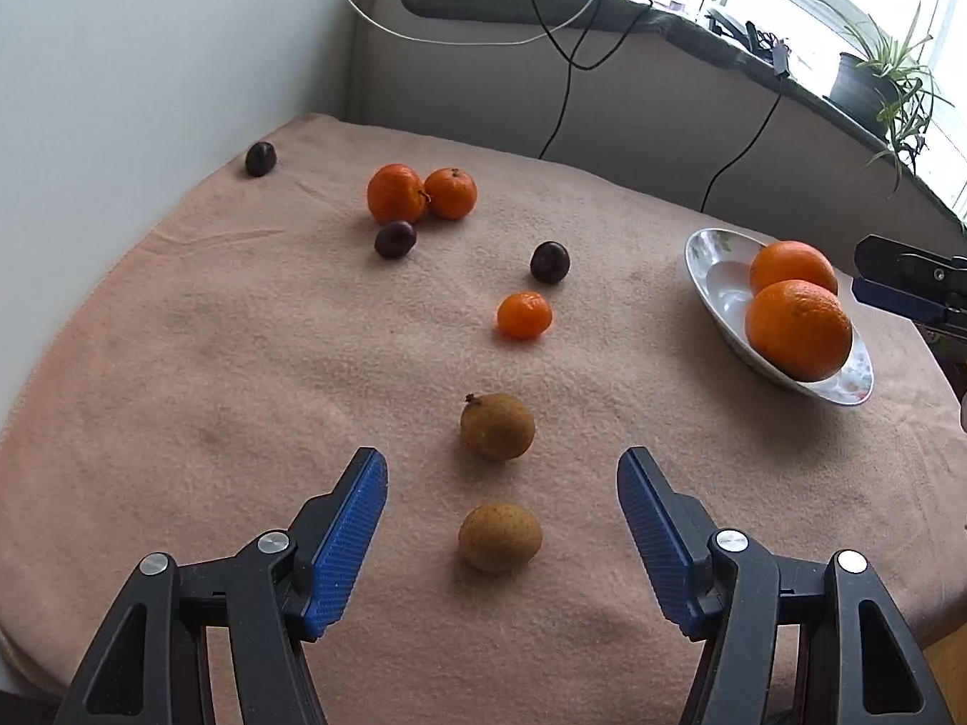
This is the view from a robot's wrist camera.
| gripper opening for the small mandarin at pixel column 524, row 316 | 29 mm |
| the cloth at pixel column 226, row 402 vs the small mandarin at pixel column 524, row 316 nearer | The cloth |
